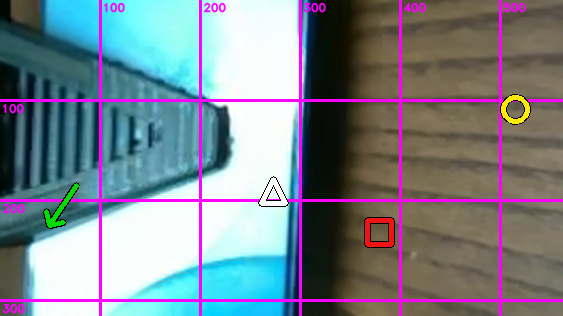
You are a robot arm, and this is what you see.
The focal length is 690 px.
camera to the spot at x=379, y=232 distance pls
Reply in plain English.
The spot at x=379, y=232 appears at a camera distance of 17.3 cm.

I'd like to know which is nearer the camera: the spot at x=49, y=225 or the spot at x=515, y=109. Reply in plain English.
Between the spot at x=49, y=225 and the spot at x=515, y=109, the lens is nearest to the spot at x=515, y=109.

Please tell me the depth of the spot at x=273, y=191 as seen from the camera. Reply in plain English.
The spot at x=273, y=191 lies at roughly 16.3 cm from the camera.

